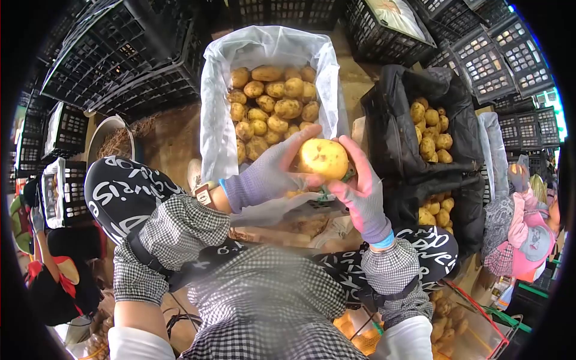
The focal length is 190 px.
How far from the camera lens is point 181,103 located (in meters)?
0.613

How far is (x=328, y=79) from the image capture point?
0.419 meters

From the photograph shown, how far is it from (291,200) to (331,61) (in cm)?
38.2

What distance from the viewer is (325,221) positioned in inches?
26.49

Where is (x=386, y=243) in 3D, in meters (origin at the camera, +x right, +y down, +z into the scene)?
(0.159, 0.100, 0.269)

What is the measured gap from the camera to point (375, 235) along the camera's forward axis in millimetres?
269

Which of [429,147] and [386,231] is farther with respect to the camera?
[429,147]

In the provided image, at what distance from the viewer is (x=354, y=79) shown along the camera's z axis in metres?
0.749

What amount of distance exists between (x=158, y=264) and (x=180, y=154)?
0.581 meters

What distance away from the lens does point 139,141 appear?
2.148ft

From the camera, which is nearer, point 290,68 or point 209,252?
point 209,252

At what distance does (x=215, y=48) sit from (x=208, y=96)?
0.499 feet

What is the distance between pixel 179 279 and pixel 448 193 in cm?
104.7

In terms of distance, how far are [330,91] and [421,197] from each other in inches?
15.06

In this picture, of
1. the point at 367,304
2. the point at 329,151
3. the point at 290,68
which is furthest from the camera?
the point at 290,68

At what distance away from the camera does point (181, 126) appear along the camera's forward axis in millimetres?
648

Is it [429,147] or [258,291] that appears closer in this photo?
[258,291]

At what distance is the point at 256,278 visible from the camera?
1.061ft

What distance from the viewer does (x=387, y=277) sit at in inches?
10.69

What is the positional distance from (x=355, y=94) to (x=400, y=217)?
57.2cm

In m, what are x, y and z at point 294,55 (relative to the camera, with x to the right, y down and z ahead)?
(0.009, -0.391, 0.466)

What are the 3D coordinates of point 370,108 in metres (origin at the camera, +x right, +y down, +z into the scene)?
(0.314, -0.299, 0.642)

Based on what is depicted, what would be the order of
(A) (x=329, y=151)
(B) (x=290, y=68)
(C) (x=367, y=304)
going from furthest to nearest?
1. (B) (x=290, y=68)
2. (C) (x=367, y=304)
3. (A) (x=329, y=151)
